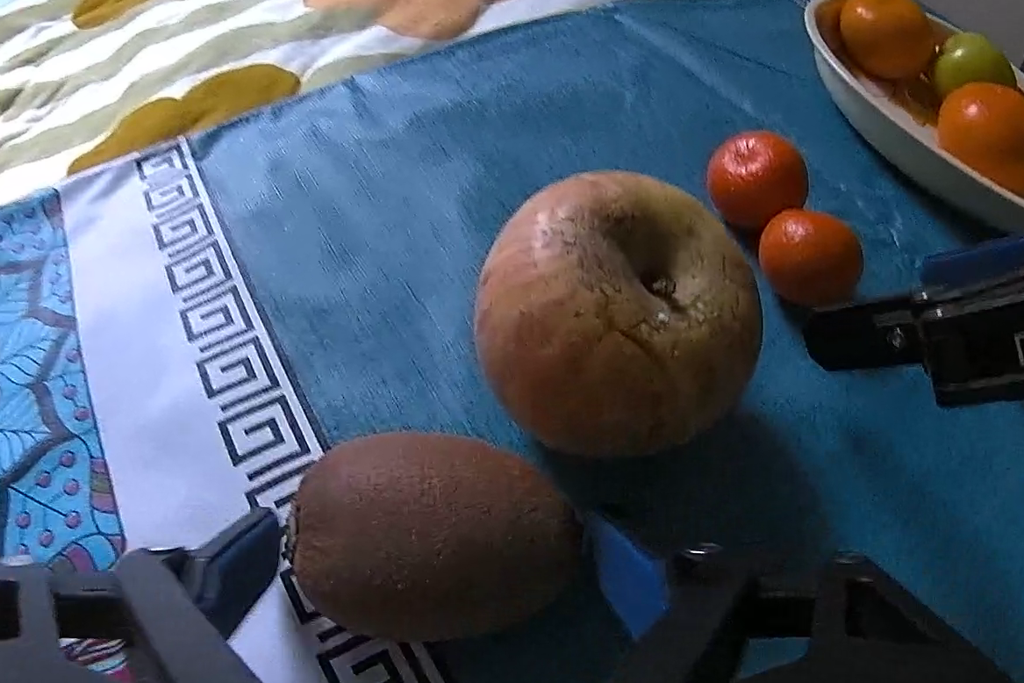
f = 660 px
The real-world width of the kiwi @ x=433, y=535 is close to 4.4 cm.
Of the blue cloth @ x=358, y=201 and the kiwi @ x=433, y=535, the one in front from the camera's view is the kiwi.
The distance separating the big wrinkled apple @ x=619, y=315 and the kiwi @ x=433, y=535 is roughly 5.8 cm.
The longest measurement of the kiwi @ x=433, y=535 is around 6.2 cm.
